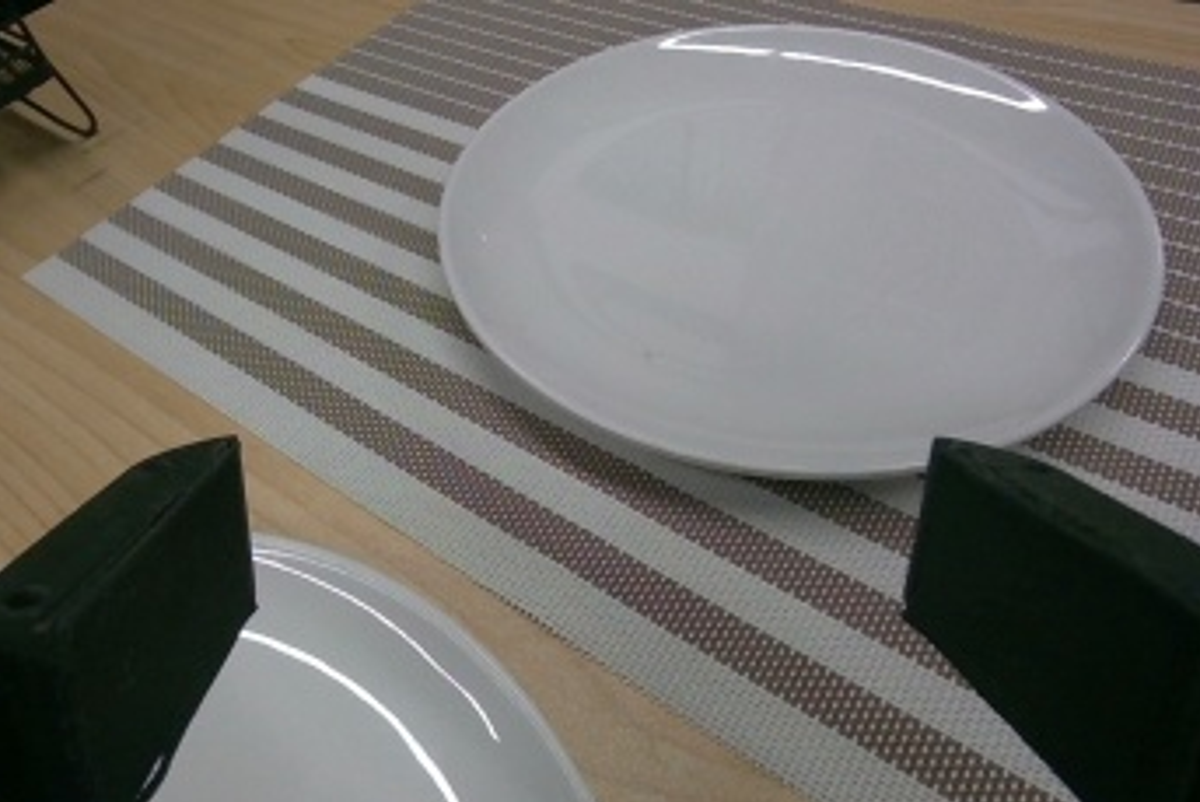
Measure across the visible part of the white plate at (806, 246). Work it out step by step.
Actual size ≈ 19.3 cm
Edge pixels: (442, 252), (1159, 252)
Size in the image = 1159 - 442 = 717 px
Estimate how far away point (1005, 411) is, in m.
0.179
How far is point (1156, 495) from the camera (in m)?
0.178
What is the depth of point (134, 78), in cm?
35.1
